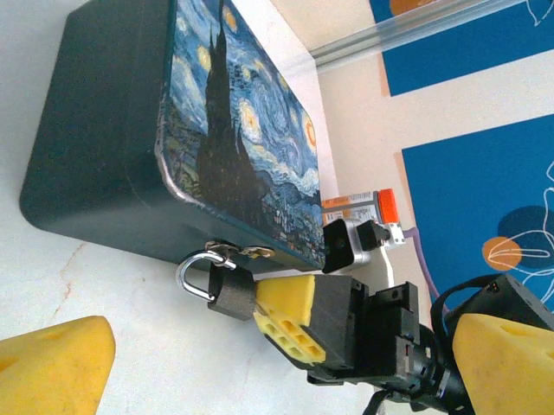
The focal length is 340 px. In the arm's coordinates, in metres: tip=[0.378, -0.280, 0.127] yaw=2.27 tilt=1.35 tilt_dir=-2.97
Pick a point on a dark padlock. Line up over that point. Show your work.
Dark padlock: at (231, 287)
Spot straight below the gripper: (34, 353)
Offset right in the picture ≈ 0.073 m
Offset up in the picture ≈ 0.042 m
Picture right, in the arm's axes = (cos(yaw), sin(yaw)) = (cos(2.27), sin(2.27)) = (-0.644, 0.765)
Picture up, in the arm's axes = (-sin(yaw), cos(yaw)) = (-0.765, -0.644)
Move = offset right * picture right + offset up * picture up = 0.073 * (-0.644, 0.765) + 0.042 * (-0.765, -0.644) = (-0.079, 0.029) m
Goal = tip + move = (0.378, -0.280) + (-0.079, 0.029) = (0.299, -0.251) m
Distance to move = sqrt((-0.079)^2 + 0.029^2) = 0.084 m
Already lined up (within 0.02 m)? 0.084 >= 0.02, so no
